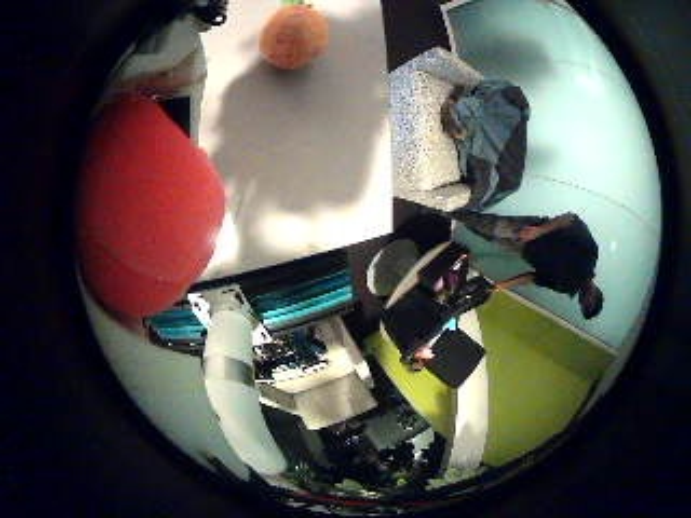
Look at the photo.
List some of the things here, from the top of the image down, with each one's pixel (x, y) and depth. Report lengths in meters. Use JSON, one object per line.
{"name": "grey speckled armchair", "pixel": [426, 165], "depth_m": 0.755}
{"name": "black laptop", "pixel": [415, 318], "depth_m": 0.732}

